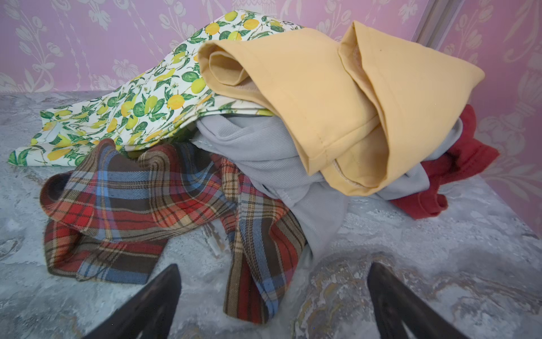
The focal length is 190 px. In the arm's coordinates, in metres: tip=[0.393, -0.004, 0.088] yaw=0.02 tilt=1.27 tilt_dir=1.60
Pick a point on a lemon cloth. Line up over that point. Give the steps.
Lemon cloth: pixel (367, 98)
Going straight down, the gripper lands at: (271, 302)
Offset right in the image: about 0.069 m
Offset up in the image: about 0.091 m
Image right, in the arm's axes = (cos(yaw), sin(yaw)) = (cos(0.02), sin(0.02)) = (1.000, 0.020)
Image up, in the arm's axes = (-sin(yaw), cos(yaw)) = (-0.020, 1.000)
Move = offset right * image right + offset up * image up = 0.069 * (1.000, 0.020) + 0.091 * (-0.020, 1.000) = (0.067, 0.092) m
New position = tip + move = (0.393, -0.004) + (0.067, 0.092) = (0.460, 0.088) m
Length of the move = sqrt(0.067^2 + 0.092^2) = 0.114 m
Lined up before the move (within 0.02 m)? 0.114 >= 0.02, so no
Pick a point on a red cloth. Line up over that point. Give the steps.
Red cloth: pixel (469, 157)
Going straight down, the gripper lands at: (271, 302)
Offset right in the image: about 0.188 m
Offset up in the image: about 0.099 m
Image right, in the arm's axes = (cos(yaw), sin(yaw)) = (cos(0.02), sin(0.02)) = (1.000, 0.020)
Image up, in the arm's axes = (-sin(yaw), cos(yaw)) = (-0.020, 1.000)
Move = offset right * image right + offset up * image up = 0.188 * (1.000, 0.020) + 0.099 * (-0.020, 1.000) = (0.186, 0.103) m
New position = tip + move = (0.393, -0.004) + (0.186, 0.103) = (0.579, 0.099) m
Length of the move = sqrt(0.186^2 + 0.103^2) = 0.213 m
Lined up before the move (within 0.02 m)? 0.213 >= 0.02, so no
